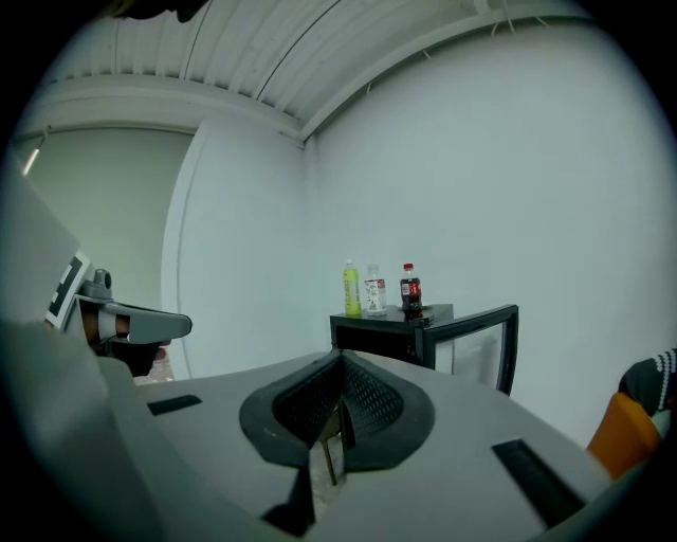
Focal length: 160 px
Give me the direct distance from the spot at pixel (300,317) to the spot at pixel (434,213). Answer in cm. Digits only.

111.2

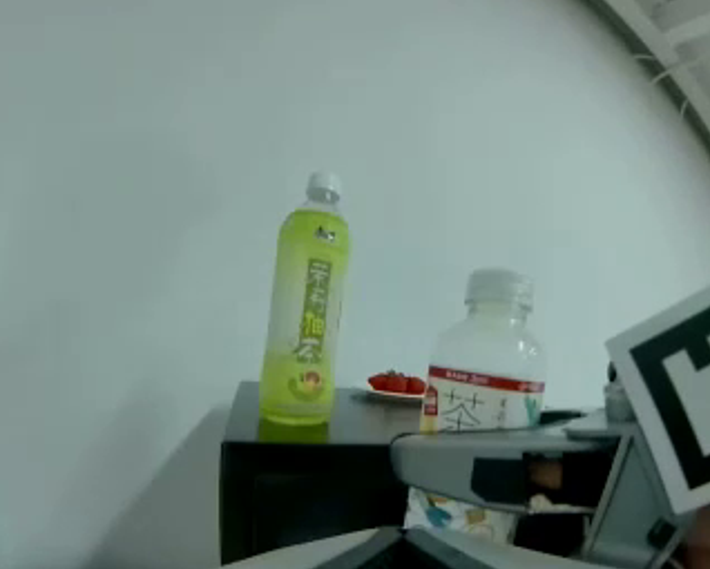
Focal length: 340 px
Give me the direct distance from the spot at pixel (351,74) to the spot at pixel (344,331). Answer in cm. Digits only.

55.5

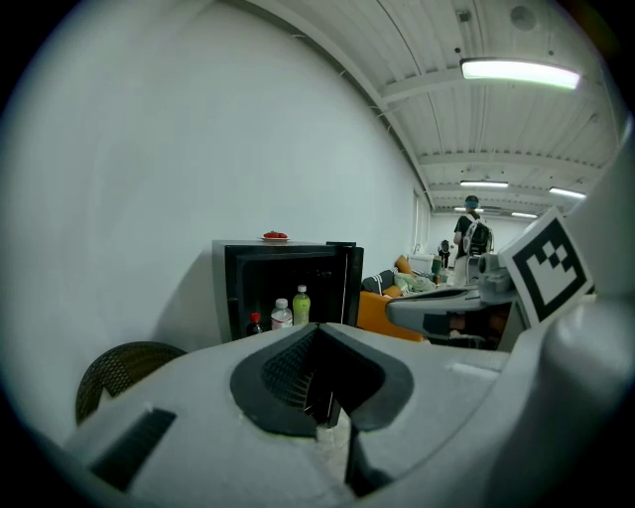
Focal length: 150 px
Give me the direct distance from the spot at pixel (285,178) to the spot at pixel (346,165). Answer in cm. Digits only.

64.0

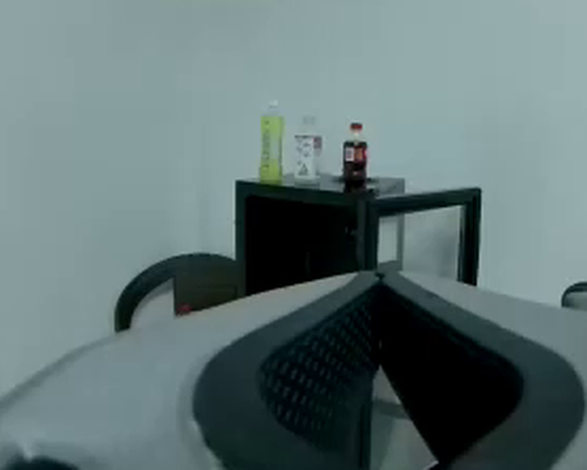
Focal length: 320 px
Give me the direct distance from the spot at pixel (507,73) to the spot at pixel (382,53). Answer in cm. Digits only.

44.2

